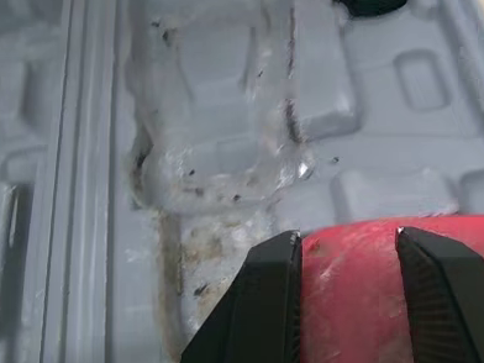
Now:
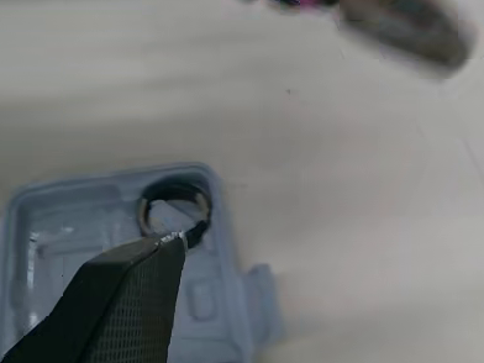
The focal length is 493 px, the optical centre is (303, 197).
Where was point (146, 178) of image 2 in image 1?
out of view
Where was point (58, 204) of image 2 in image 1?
out of view
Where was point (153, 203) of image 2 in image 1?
out of view
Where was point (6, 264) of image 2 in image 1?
[119, 42]
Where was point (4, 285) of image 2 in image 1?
[116, 67]
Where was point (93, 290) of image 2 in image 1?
on the gripper
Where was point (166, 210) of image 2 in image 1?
out of view
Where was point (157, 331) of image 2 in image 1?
on the gripper
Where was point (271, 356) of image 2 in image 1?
out of view
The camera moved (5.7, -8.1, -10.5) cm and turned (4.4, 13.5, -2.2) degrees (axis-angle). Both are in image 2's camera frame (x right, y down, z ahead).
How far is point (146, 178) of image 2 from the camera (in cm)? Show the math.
Same point in image 1: out of view, so can't triangulate
Estimated depth: about 29.3 cm
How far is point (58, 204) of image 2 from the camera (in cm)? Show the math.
Same point in image 1: out of view, so can't triangulate
Estimated depth: about 28.4 cm
